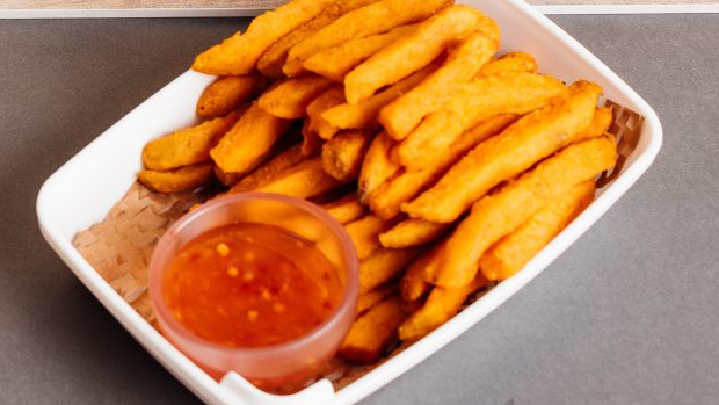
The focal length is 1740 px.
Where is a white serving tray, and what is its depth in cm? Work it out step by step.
Location: (176, 109)
Edge pixels: (102, 299), (612, 72)
Size in the image = sqrt((612 - 102)^2 + (299 - 72)^2) = 558 px
Real size: about 18.7 cm
Distance = focal length * real size / size in the image = 1740 * 18.7 / 558 = 58.3 cm
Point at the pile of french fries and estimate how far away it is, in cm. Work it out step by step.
Location: (397, 145)
Edge pixels: (205, 89), (588, 201)
Size in the image = sqrt((588 - 205)^2 + (201 - 89)^2) = 399 px
Real size: about 13.0 cm
Distance = focal length * real size / size in the image = 1740 * 13.0 / 399 = 56.7 cm
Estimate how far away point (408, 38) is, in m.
0.575
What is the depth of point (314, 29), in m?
0.603
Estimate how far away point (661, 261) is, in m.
0.619
